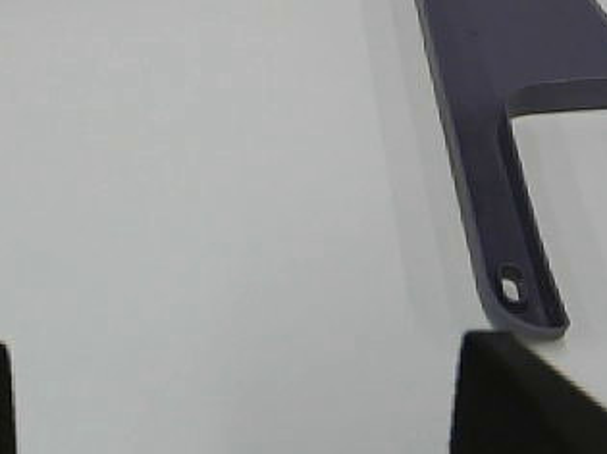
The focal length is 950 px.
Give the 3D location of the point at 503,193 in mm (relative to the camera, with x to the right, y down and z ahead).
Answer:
(94, -16, 460)

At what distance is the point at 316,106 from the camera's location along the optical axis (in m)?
0.498

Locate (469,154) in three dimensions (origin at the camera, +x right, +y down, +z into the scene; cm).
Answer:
(8.1, -3.6, 47.4)

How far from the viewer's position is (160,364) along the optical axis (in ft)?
1.340

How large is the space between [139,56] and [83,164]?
3.19 inches

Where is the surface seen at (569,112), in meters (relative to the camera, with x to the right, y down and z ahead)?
(0.135, -0.059, 0.496)

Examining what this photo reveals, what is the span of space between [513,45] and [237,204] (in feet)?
0.598

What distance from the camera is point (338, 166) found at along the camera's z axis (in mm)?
474

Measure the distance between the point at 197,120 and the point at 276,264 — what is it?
10.0cm

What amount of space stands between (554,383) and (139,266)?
0.348 metres

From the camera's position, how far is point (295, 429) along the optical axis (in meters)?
0.392

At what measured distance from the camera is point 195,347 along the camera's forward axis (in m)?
0.413

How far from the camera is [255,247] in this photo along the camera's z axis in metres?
0.445

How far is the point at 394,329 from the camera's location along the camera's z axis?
418mm

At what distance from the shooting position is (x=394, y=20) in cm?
53.7

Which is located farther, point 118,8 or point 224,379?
point 118,8

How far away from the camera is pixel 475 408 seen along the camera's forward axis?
11.5 cm

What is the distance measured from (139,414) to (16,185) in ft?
0.471

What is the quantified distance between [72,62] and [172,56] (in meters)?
0.057
